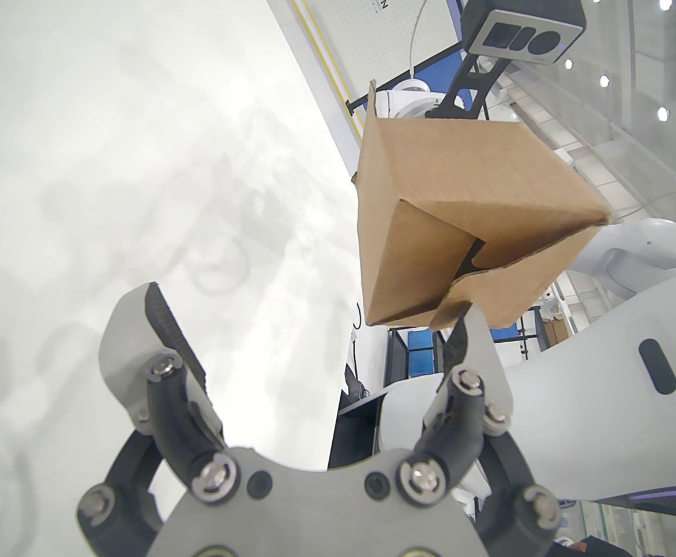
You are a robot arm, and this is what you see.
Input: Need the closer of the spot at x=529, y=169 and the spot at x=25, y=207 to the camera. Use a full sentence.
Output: Of the spot at x=529, y=169 and the spot at x=25, y=207, the shallower in depth is the spot at x=529, y=169.
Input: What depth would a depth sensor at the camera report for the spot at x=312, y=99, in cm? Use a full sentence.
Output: In this image, the depth of the spot at x=312, y=99 is roughly 60.3 cm.
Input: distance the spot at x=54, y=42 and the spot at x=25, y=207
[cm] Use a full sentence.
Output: A straight line from the spot at x=54, y=42 to the spot at x=25, y=207 would be 13.9 cm long.
